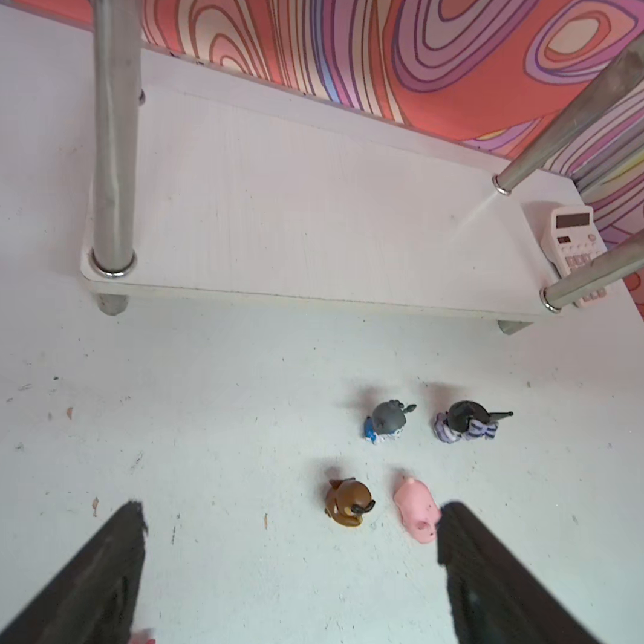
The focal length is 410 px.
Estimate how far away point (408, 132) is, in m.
0.630
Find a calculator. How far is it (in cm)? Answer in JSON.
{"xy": [572, 242], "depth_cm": 63.4}
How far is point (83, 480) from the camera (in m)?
0.278
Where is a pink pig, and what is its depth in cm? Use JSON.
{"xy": [419, 511], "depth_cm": 33.7}
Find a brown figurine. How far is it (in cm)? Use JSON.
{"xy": [346, 499], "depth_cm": 30.5}
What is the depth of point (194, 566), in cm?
28.1
